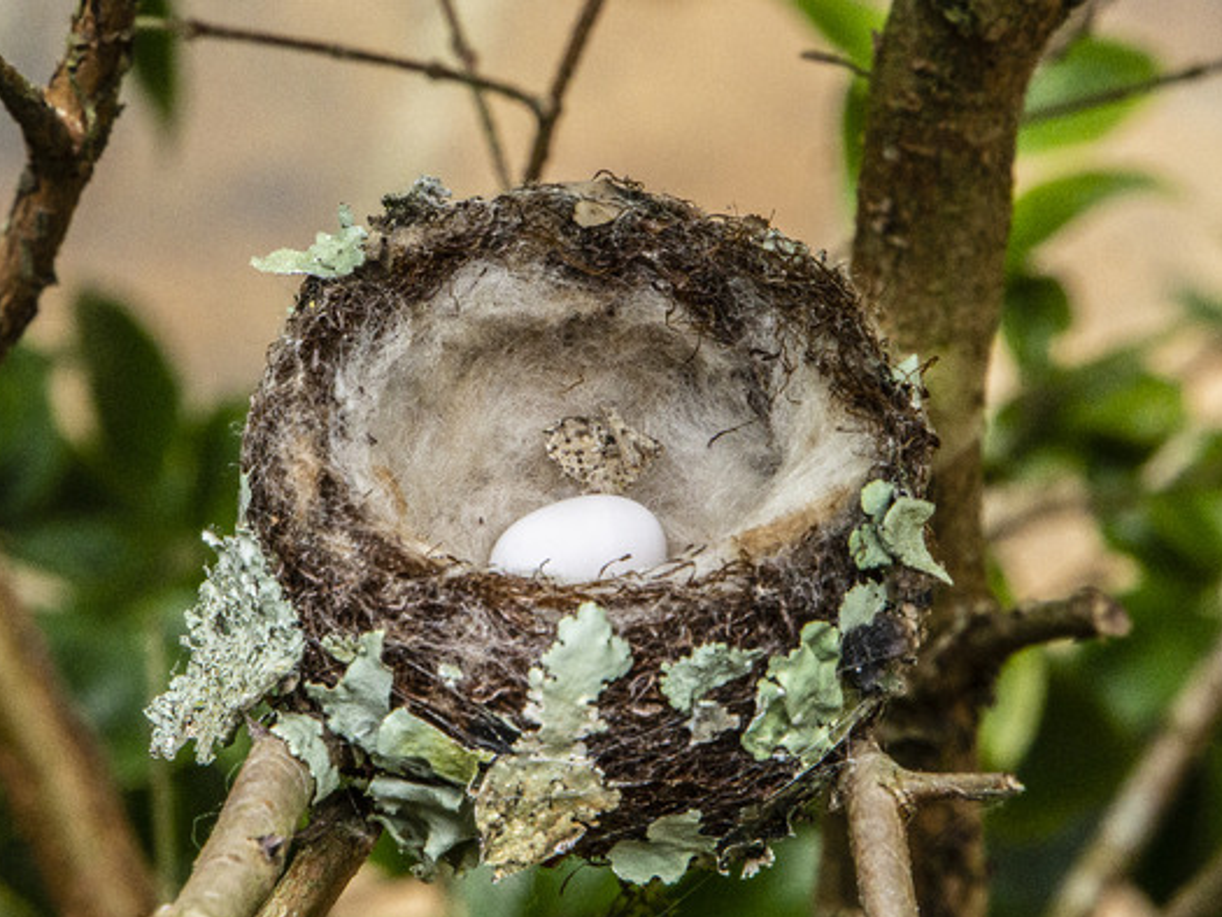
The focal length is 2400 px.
**Find the distance between the thin twig seen at [345, 52] and the camera. Measure in mm.**
about 182 mm

**ok so the surface at [413, 771] and the surface at [534, 475], which one is further away from the camera in this shot**
the surface at [534, 475]

**Report the point-to-point distance between the white egg seen at [583, 541] and the thin twig seen at [345, 52]. Measure in mm.**
about 49 mm

**What depth does the camera see the white egg at? Measure in mm.**
about 209 mm

**Camera distance of the surface at [985, 119]? Measure in mm.**
about 165 mm

**depth of the surface at [115, 876]
Measure in mm.**
about 207 mm

**how far away is the surface at [413, 771] from the surface at [115, 876]
Measure in mm.**
about 66 mm

